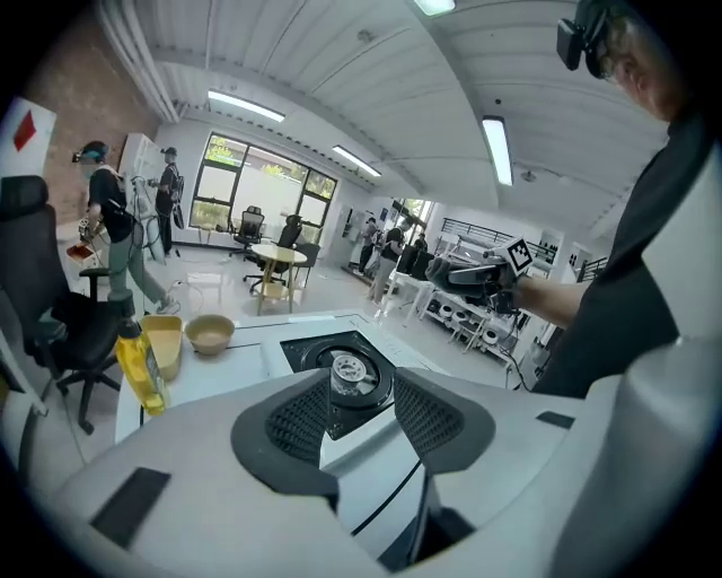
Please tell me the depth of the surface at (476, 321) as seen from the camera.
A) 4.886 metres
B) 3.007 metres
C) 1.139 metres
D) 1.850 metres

B) 3.007 metres

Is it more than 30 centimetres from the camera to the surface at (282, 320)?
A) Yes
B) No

A) Yes

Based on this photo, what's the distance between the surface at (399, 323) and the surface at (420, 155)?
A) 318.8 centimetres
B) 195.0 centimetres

A) 318.8 centimetres

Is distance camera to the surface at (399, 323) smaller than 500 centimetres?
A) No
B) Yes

B) Yes

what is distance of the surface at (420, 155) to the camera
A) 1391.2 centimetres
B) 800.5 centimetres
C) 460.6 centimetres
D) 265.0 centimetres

D) 265.0 centimetres

